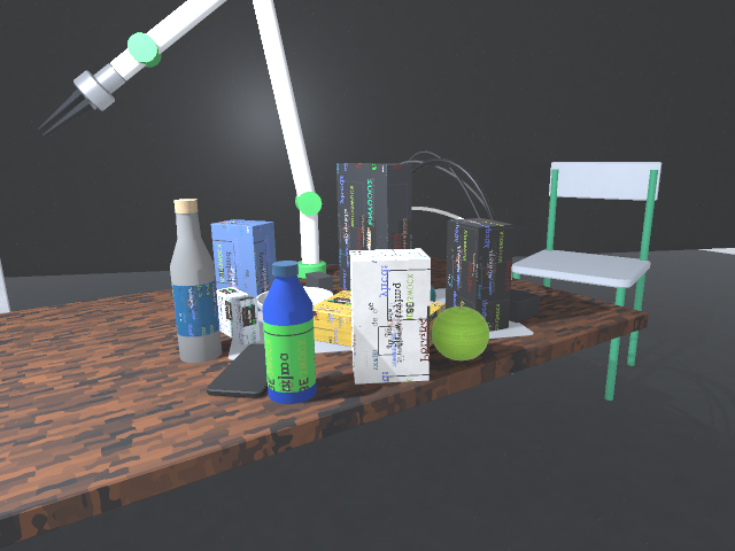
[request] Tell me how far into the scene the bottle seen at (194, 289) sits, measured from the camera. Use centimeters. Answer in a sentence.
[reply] That's 69.2 cm.
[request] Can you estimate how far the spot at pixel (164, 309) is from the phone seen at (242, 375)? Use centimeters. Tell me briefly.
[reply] Around 39.7 cm.
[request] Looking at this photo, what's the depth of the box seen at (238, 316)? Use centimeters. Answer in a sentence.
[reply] That's 77.4 cm.
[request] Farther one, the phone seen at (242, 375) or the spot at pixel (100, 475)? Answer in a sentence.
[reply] The more distant is the phone seen at (242, 375).
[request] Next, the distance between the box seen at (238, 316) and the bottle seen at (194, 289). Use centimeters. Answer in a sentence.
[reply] I'd say 10.1 cm.
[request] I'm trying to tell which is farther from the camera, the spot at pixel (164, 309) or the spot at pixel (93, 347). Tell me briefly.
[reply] The spot at pixel (164, 309).
